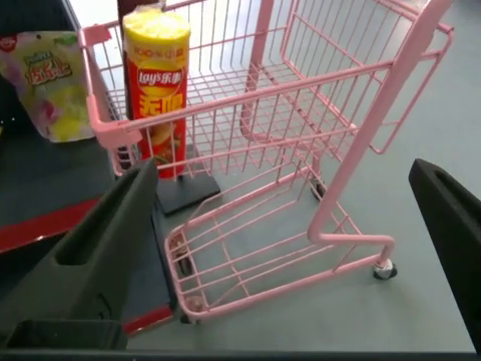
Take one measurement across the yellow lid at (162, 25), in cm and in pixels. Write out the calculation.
Real span ~ 6.6 cm
Edges: (123, 22), (190, 28)
Span in pixels = sqrt((190 - 123)**2 + (28 - 22)**2) = 67 px
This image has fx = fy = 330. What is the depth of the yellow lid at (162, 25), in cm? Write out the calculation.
Depth = focal length * real span / span in pixels = 330 * 6.6 / 67 = 32.5 cm
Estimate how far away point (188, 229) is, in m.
1.05
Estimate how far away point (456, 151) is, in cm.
140.7
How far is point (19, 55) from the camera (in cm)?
58.6
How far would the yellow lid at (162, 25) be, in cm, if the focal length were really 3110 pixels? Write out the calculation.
Depth = focal length * real span / span in pixels = 3110 * 6.6 / 67 = 306.4 cm
